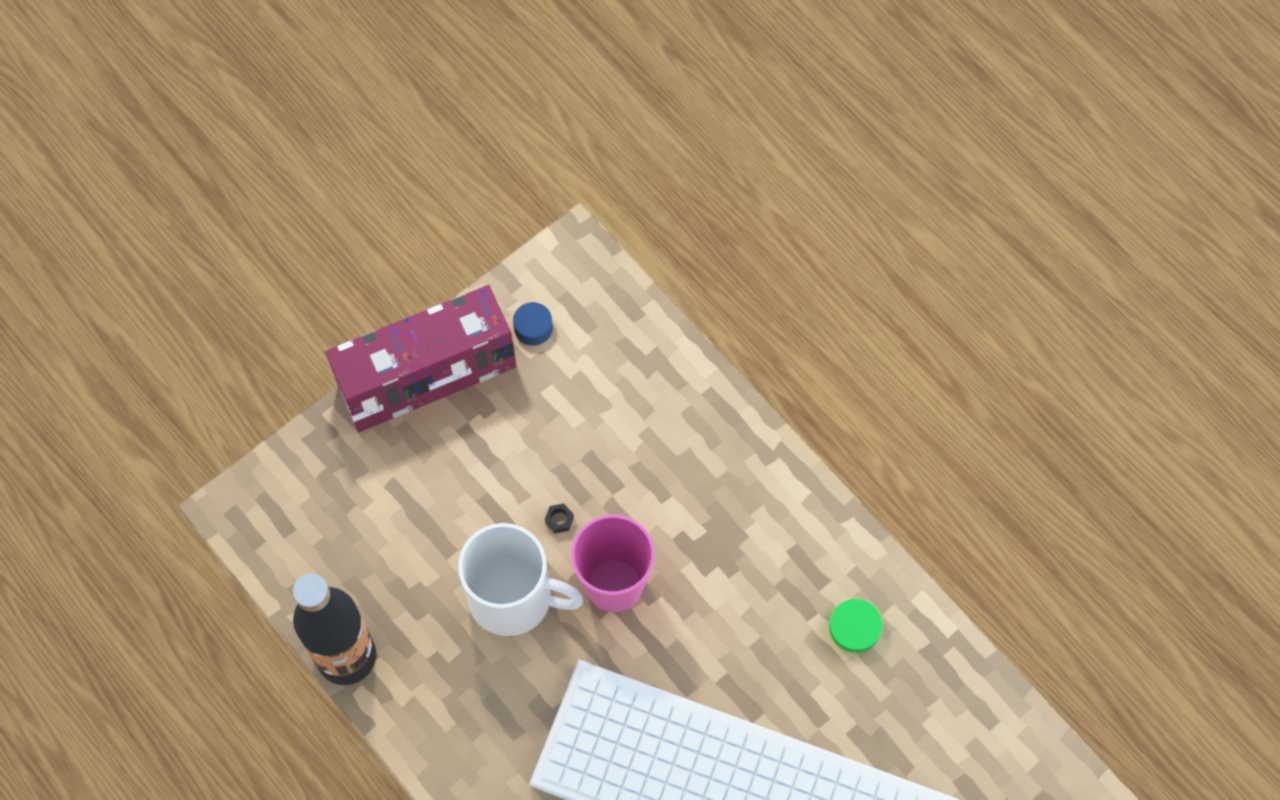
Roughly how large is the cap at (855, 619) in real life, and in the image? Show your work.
Actual span ≈ 5.2 cm
Edge pixels: (855, 599), (855, 652)
Span in pixels = 652 - 599 = 53 px
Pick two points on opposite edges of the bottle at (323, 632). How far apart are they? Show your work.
Actual span ≈ 5.8 cm
Edge pixels: (302, 643), (359, 614)
Span in pixels = sqrt((359 - 302)^2 + (643 - 614)^2) = 64 px
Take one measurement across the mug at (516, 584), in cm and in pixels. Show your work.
Actual span ≈ 10.9 cm
Edge pixels: (489, 526), (536, 625)
Span in pixels = sqrt((536 - 489)^2 + (625 - 526)^2) = 110 px
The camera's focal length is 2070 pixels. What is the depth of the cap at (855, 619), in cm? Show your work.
Depth = focal length * actual span / span in pixels = 2070 * 5.2 / 53 = 203.1 cm
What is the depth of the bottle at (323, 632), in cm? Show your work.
Depth = focal length * actual span / span in pixels = 2070 * 5.8 / 64 = 187.6 cm
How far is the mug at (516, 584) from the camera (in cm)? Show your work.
Depth = focal length * actual span / span in pixels = 2070 * 10.9 / 110 = 205.1 cm
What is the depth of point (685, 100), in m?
3.027
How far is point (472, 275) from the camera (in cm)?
292.6
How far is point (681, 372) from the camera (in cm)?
214.2
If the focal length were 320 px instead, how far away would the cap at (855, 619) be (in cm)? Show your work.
Depth = focal length * actual span / span in pixels = 320 * 5.2 / 53 = 31.4 cm
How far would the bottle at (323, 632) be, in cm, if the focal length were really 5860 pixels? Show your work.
Depth = focal length * actual span / span in pixels = 5860 * 5.8 / 64 = 531.1 cm
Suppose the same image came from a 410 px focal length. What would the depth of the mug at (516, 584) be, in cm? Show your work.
Depth = focal length * actual span / span in pixels = 410 * 10.9 / 110 = 40.6 cm
